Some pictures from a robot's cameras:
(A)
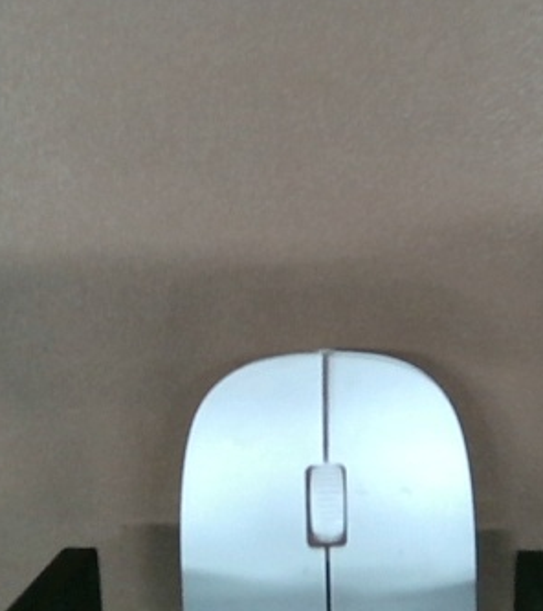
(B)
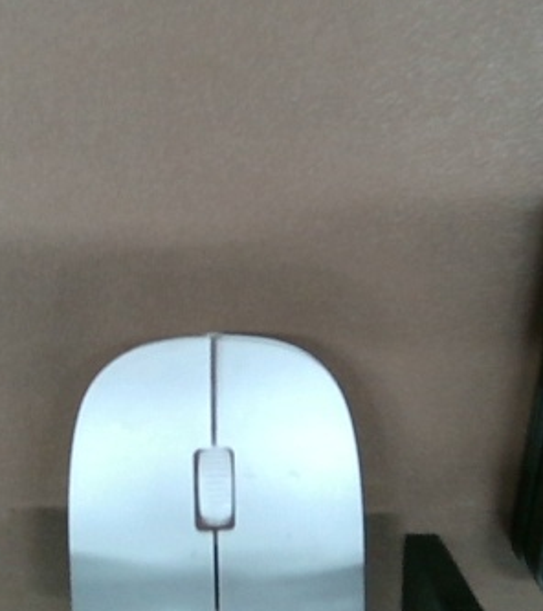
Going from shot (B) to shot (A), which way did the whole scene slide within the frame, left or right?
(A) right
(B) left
(A) right
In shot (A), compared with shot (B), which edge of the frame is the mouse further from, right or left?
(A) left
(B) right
(A) left
